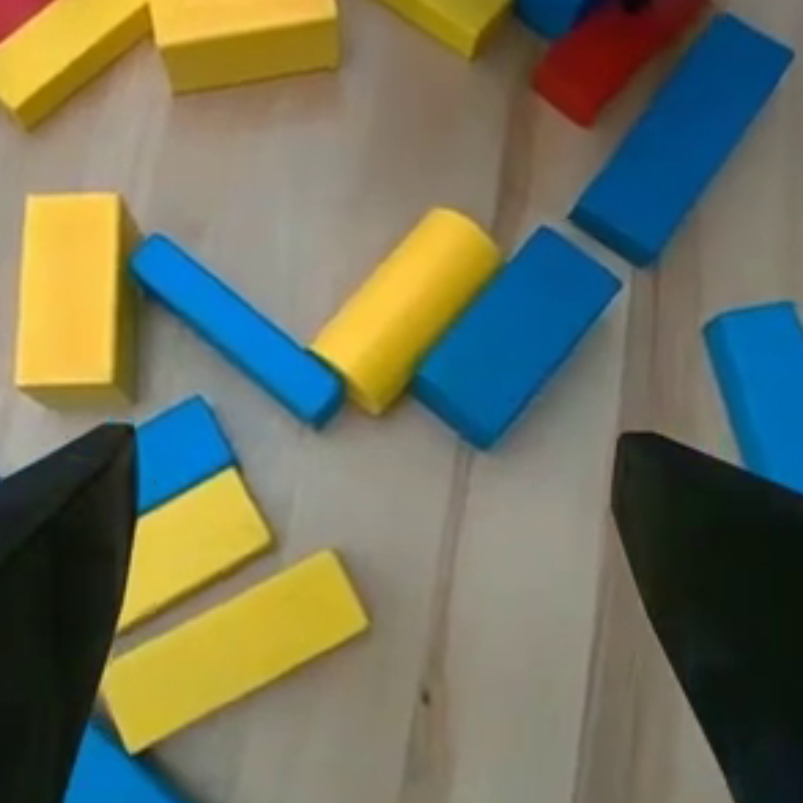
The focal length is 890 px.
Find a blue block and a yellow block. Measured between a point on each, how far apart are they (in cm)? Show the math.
Blue block: pixel (237, 330), depth: about 26.5 cm
Yellow block: pixel (75, 294), depth: about 26.7 cm
Gap across the image: about 5.0 cm
Depth gap = 26.7 - 26.5 = 0.2 cm
Total distance = sqrt(gap across the image^2 + depth gap^2) = sqrt(5.0^2 + 0.2^2) = 5.0 cm
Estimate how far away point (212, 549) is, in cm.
25.7
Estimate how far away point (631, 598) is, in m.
0.263
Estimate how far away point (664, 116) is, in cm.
29.1
